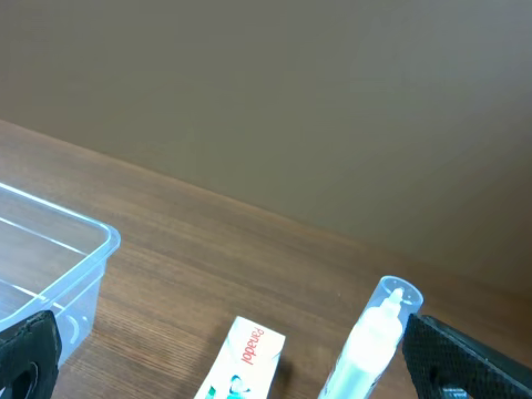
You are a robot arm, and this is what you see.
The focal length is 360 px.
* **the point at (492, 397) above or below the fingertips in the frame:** below
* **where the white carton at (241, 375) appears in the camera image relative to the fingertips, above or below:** below
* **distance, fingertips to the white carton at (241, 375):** 21.6 cm
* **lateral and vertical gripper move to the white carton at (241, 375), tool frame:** left 0.1 cm, then down 17.4 cm
